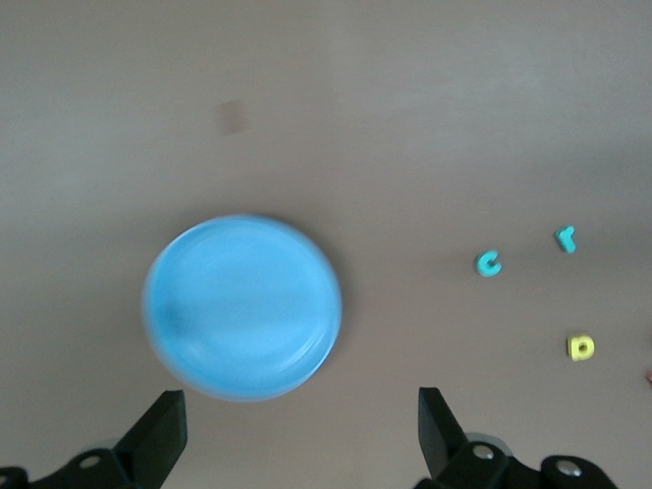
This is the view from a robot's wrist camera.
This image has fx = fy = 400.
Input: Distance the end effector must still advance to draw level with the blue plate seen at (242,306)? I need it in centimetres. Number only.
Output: 25.6
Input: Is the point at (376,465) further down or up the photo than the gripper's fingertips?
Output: down
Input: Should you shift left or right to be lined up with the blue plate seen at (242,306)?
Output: left
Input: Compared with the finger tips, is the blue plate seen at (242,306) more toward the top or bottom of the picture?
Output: top
